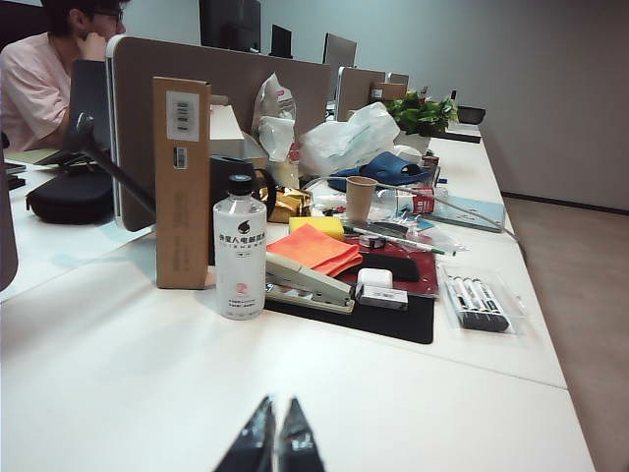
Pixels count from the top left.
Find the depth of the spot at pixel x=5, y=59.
It's roughly 130 centimeters from the lens.
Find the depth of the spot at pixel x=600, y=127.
It's roughly 397 centimeters from the lens.
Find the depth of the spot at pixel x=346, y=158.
It's roughly 137 centimeters from the lens.
